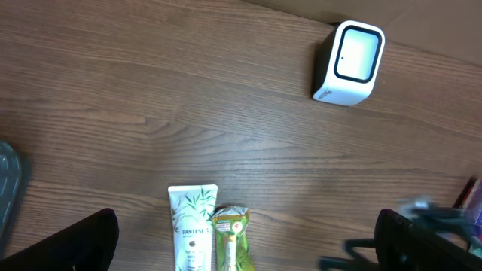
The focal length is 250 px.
sideways move needed to align with the Pantene tube near (193, 199)? Answer in a sentence.
Answer:
Taken left-right from the claw, the Pantene tube near (193, 199) is located 7.8 centimetres left.
Give the along-axis distance from the fingertip plane to the Pantene tube near (193, 199). Answer in a sentence.
Answer:
The gripper's remaining advance to be level with the Pantene tube near (193, 199) is 23.1 centimetres.
